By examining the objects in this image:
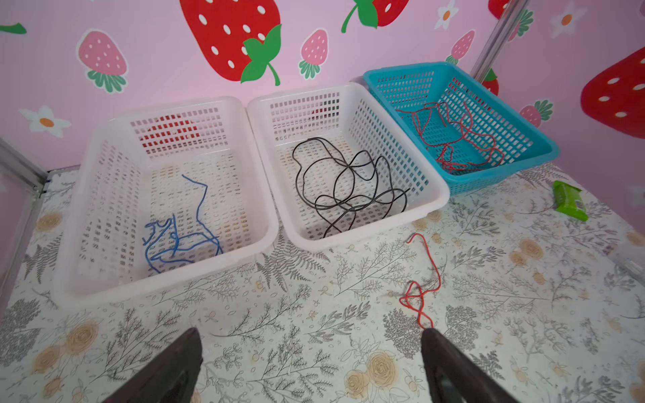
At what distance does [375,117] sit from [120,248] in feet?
1.669

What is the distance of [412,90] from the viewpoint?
1.950ft

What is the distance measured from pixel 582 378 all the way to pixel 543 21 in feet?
2.243

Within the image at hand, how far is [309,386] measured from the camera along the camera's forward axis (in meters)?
0.300

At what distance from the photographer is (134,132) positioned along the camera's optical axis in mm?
451

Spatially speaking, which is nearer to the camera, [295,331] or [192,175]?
[295,331]

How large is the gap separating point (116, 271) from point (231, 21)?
43.1 cm

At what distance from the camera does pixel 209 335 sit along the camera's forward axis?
32.9 cm

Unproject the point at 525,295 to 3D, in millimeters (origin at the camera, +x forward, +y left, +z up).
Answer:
(370, -347, -132)

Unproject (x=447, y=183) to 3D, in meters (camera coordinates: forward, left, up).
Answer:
(0.387, -0.227, 0.041)

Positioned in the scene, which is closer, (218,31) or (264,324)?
(264,324)

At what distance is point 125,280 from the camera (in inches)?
13.82

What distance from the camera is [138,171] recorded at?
466 millimetres

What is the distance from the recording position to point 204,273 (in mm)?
277

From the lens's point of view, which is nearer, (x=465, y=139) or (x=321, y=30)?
(x=321, y=30)

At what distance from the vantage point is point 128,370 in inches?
12.02

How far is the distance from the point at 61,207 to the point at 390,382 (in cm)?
65.1
